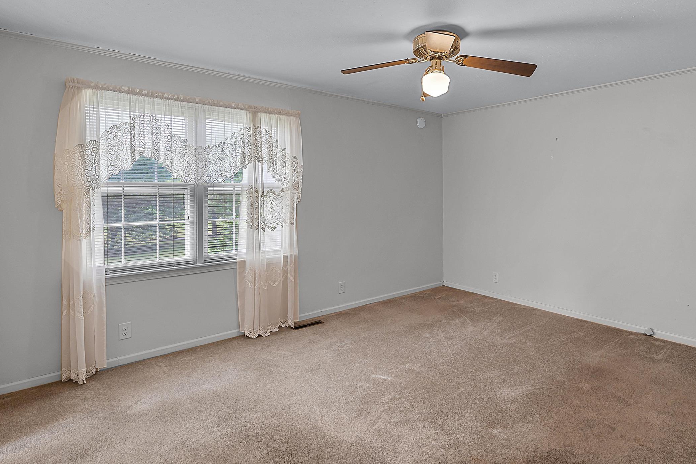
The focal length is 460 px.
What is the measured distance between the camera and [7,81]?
3.18 metres

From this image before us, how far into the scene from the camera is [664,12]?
2428 mm

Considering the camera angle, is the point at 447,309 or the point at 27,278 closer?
the point at 27,278

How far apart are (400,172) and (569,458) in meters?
3.70

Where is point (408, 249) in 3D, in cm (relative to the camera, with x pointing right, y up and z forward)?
(77, -21, 570)

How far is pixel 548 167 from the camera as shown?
4.75m

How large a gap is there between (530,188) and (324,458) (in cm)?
367

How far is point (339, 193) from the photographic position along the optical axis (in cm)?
499

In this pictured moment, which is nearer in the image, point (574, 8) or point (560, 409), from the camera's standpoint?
point (574, 8)

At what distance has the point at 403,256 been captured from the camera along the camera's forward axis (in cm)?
567

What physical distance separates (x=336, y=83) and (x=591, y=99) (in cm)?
255

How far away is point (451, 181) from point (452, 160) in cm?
28

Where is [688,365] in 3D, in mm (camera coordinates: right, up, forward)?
(2648, -1029, 3435)

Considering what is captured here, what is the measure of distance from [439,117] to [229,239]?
322cm

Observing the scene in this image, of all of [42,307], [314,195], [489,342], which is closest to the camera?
[42,307]

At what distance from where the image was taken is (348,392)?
127 inches

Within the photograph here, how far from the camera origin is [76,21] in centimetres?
288

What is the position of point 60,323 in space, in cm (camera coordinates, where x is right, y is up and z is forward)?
(-205, -64, 352)

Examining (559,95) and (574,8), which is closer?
(574,8)

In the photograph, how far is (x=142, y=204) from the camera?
384 cm

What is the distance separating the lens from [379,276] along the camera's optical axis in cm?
545

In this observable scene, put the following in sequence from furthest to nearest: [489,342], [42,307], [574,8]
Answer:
[489,342] → [42,307] → [574,8]

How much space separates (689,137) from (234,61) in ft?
12.9
